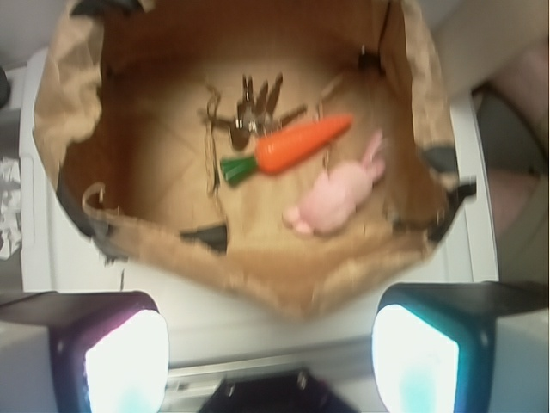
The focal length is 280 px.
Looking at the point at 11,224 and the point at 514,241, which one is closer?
the point at 11,224

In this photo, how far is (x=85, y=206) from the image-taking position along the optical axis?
12.0 centimetres

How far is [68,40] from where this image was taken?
0.452ft

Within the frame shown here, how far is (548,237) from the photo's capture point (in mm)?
366

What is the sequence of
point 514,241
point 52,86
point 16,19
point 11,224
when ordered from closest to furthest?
point 52,86 → point 16,19 → point 11,224 → point 514,241

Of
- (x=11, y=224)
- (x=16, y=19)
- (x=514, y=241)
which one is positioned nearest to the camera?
(x=16, y=19)

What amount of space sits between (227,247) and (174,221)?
0.168ft

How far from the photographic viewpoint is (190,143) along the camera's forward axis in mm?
253

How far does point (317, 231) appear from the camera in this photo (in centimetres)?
24.2

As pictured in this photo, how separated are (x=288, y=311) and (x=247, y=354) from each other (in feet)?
0.450

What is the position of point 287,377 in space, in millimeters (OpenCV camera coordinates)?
(22, 139, 232)

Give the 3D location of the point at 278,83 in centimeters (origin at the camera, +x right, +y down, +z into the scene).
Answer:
(1.7, -12.0, 26.5)

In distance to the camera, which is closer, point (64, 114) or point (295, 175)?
point (64, 114)

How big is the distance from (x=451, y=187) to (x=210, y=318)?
0.203 m

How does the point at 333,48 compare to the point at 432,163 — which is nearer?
the point at 432,163

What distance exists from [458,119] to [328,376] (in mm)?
284

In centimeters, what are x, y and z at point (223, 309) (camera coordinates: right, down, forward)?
(-3.3, 8.5, 24.4)

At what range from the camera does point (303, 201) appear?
0.238 m

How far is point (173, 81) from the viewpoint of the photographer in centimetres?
25.6

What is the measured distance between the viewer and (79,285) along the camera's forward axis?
0.772ft

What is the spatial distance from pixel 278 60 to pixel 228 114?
7.2 cm

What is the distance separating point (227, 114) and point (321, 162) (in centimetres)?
9.8

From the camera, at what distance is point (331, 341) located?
0.248 meters
